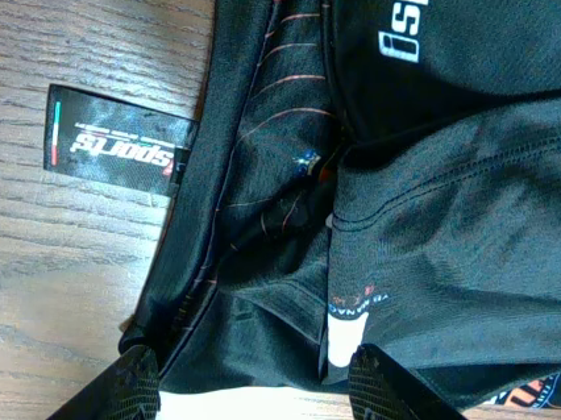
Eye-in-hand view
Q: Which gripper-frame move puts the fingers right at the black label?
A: left: 4.6 cm, up: 3.2 cm, forward: 6.8 cm
